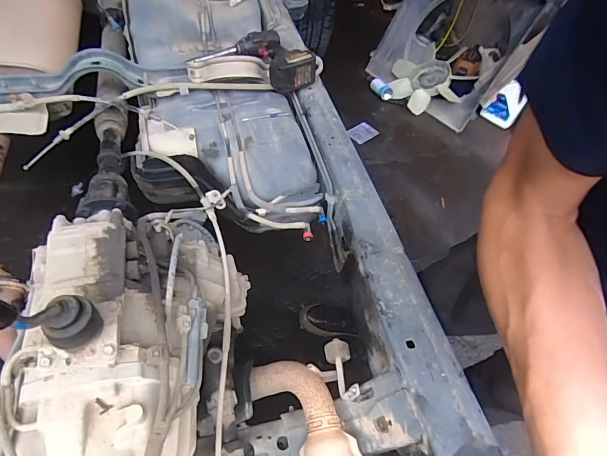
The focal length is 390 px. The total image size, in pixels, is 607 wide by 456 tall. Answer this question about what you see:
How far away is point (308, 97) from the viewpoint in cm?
109.5

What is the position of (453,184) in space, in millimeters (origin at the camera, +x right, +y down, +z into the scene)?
(673, -195, 1788)

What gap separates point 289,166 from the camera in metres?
0.95

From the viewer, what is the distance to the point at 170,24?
3.659ft

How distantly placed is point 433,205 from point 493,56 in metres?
1.06

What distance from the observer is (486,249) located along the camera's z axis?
350mm

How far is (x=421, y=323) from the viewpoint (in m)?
0.73

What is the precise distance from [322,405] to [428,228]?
1089mm

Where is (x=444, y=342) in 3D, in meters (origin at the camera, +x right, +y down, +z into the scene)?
(0.252, 0.206, 0.714)

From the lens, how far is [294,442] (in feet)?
2.44

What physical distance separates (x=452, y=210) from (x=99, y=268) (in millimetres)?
1480

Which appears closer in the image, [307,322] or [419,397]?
[419,397]

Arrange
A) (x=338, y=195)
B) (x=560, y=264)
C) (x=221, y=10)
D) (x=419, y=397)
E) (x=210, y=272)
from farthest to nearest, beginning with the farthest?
(x=221, y=10) > (x=338, y=195) > (x=210, y=272) > (x=419, y=397) > (x=560, y=264)

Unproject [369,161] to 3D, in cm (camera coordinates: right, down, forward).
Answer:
(30.1, -30.5, 181.4)

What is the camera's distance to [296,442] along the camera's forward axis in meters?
0.74

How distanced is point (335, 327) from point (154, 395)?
0.80 metres

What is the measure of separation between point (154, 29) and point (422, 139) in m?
1.35

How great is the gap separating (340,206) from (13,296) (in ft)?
2.32

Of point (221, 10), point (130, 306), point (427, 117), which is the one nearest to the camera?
point (130, 306)

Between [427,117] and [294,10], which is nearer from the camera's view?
[294,10]

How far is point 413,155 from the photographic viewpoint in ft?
6.17

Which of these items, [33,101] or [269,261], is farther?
[269,261]

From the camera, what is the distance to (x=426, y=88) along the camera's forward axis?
2169 mm
